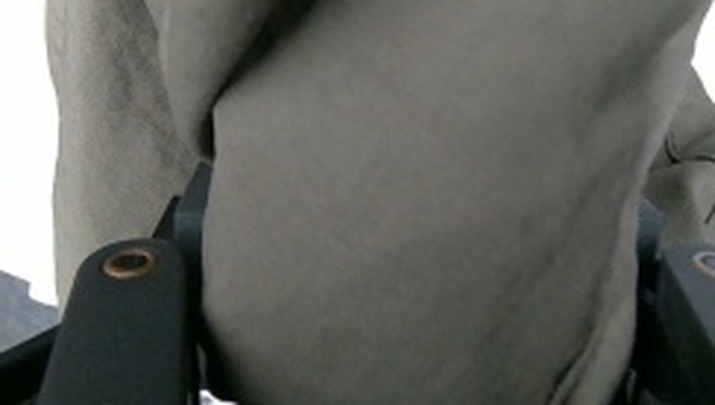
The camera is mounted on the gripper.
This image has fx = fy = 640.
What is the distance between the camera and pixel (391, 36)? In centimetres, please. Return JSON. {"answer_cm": 6.4}
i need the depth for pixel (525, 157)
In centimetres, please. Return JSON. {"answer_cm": 6.5}
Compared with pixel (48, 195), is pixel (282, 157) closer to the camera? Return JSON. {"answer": true}
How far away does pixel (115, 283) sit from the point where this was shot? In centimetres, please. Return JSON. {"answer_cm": 7.4}
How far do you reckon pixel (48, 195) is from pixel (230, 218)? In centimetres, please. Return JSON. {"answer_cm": 44.3}
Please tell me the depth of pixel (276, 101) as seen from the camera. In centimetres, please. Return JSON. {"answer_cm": 6.9}
